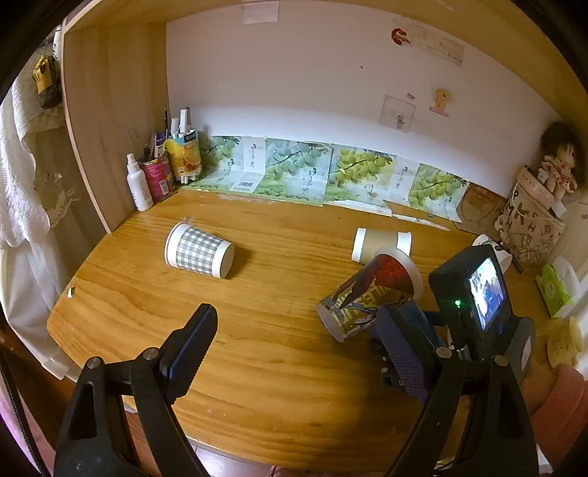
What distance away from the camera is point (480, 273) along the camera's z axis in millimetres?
123

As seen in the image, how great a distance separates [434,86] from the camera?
31.6cm

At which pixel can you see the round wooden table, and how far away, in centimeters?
(276,367), 23.2 centimeters

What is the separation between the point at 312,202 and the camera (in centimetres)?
47.0

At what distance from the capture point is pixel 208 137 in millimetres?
501

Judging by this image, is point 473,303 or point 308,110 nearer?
point 473,303

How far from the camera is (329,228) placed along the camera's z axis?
412 millimetres

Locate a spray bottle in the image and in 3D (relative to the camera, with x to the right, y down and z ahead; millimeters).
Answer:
[139, 184], at (-329, -130, 384)

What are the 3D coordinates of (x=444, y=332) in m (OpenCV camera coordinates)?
(0.220, 0.127, 0.260)

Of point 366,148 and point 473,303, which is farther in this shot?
point 366,148

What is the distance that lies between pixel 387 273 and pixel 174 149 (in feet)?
1.61

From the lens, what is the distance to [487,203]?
455mm

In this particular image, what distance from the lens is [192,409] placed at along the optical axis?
0.595 ft

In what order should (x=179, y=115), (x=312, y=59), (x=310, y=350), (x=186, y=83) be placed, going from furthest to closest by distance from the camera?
(x=179, y=115)
(x=186, y=83)
(x=312, y=59)
(x=310, y=350)

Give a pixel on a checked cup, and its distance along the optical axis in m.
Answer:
(199, 251), 0.280 m

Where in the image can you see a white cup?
[380, 244]

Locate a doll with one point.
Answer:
[558,162]

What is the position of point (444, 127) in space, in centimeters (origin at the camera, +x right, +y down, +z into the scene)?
(33.4, -26.5, 37.2)

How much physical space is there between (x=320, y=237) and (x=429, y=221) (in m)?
0.28

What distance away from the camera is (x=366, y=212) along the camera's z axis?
460 mm

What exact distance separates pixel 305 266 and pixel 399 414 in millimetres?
250

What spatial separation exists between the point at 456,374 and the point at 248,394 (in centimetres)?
21.9
